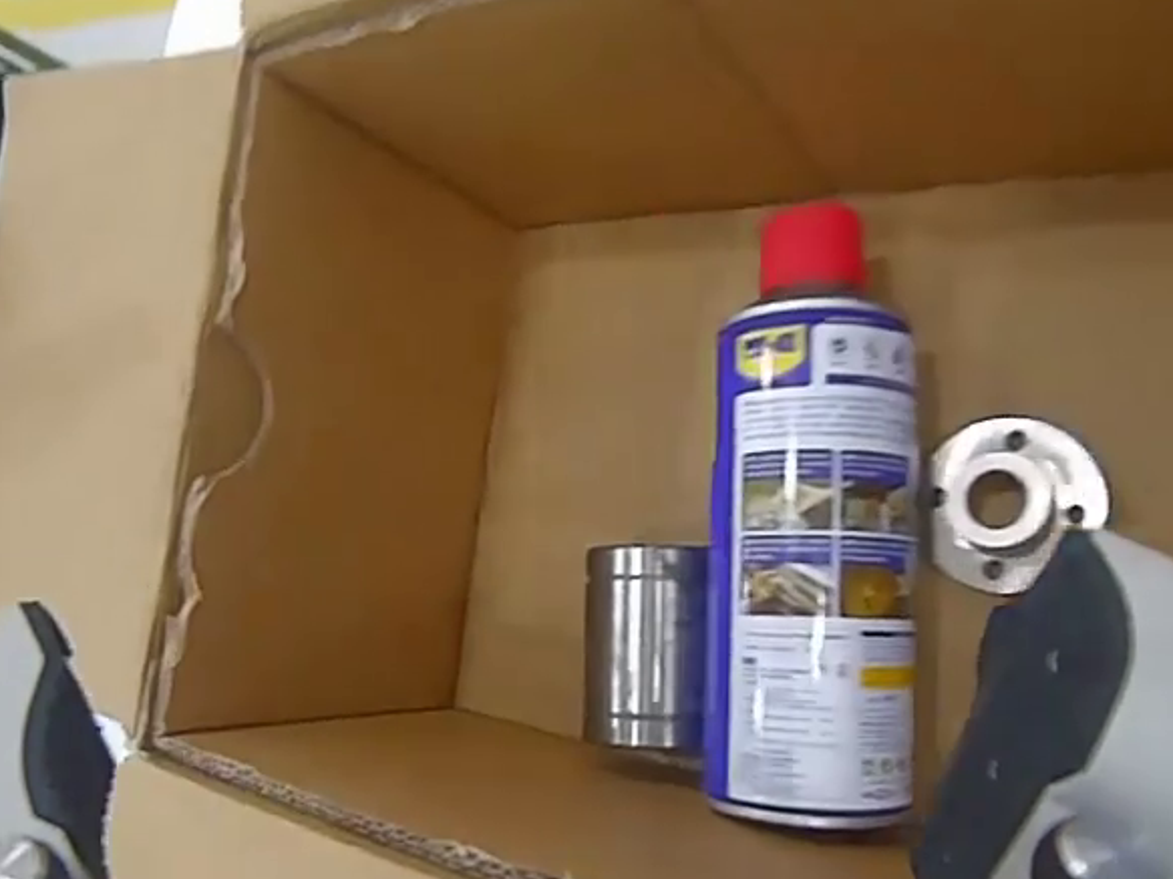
the can length: 19.6 cm
the can grip opening: 6.3 cm
measured depth of the can: 28.4 cm
